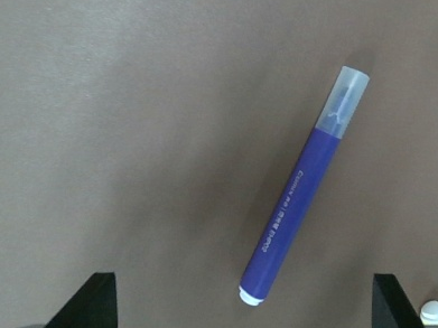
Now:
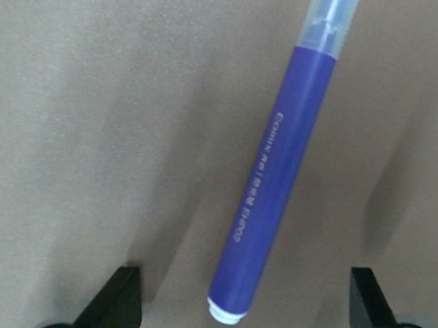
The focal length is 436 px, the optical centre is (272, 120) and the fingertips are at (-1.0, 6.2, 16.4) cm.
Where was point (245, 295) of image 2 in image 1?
[265, 287]
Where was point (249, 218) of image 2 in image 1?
[274, 237]
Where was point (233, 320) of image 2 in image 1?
[256, 303]
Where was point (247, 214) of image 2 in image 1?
[272, 234]
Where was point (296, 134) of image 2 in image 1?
[310, 186]
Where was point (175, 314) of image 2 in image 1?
[207, 296]
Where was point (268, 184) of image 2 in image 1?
[288, 216]
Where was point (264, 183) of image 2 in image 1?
[286, 215]
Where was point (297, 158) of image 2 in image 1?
[309, 201]
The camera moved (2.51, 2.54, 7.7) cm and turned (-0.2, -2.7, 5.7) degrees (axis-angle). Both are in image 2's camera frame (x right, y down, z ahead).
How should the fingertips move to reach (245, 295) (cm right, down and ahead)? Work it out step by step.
Same point in image 1: (265, 287)
Lens distortion: small
With the camera's turn undone = (265, 287) rotated by (0.2, 2.7, -5.7) degrees = (302, 284)
Shift in x = 302 − 245 = 57 px
Pixels from centre = 302 − 272 = 30 px
Depth = (focal length × move right − pixels from centre × move ahead) ÷ shift = (436 × 2.51 − 30 × 7.7) ÷ 57 = (1094.36 − 231) ÷ 57 = 863.36 ÷ 57 = 15.1 cm
Right of the camera = (x − centre x) × depth ÷ focal length = (245 − 272) × 15.1 ÷ 436 = -0.9 cm
Down from the camera = (y − centre y) × depth ÷ focal length = (295 − 120) × 15.1 ÷ 436 = 6.1 cm
From the fingertips = (right, down, depth) − fingertips = (-0.9, 6.1, 15.1) − (-1.0, 6.2, 16.4) = (0.1, -0.1, -1.3) cm
Between the fingers? yes
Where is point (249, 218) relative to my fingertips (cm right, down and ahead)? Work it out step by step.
Same point in image 1: (274, 237)
Lens distortion: small
With the camera's turn undone = (274, 237) rotated by (0.2, 2.7, -5.7) degrees = (306, 234)
Shift in x = 306 − 249 = 57 px
Pixels from centre = 306 − 272 = 34 px
Depth = (focal length × move right − pixels from centre × move ahead) ÷ shift = (436 × 2.51 − 34 × 7.7) ÷ 57 = (1094.36 − 261.8) ÷ 57 = 832.56 ÷ 57 = 14.6 cm
Right of the camera = (x − centre x) × depth ÷ focal length = (249 − 272) × 14.6 ÷ 436 = -0.8 cm
Down from the camera = (y − centre y) × depth ÷ focal length = (218 − 120) × 14.6 ÷ 436 = 3.3 cm
From the fingertips = (right, down, depth) − fingertips = (-0.8, 3.3, 14.6) − (-1.0, 6.2, 16.4) = (0.2, -2.9, -1.8) cm
Between the fingers? no
